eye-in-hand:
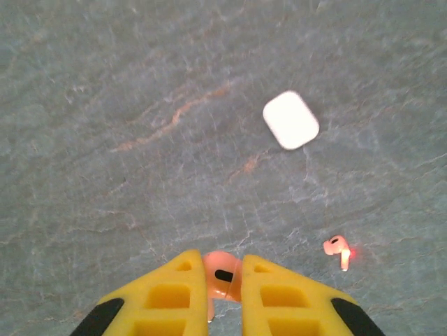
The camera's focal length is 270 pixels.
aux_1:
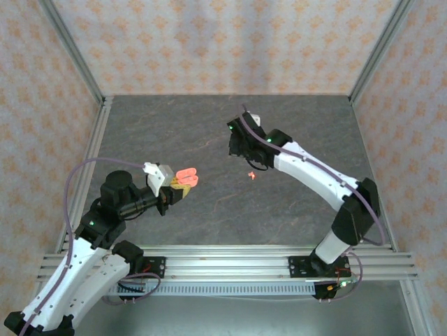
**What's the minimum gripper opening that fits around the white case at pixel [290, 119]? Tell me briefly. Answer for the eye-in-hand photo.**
I'd say 4.5 centimetres.

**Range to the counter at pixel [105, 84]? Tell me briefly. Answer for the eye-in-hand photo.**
Roughly 38.4 centimetres from the viewpoint.

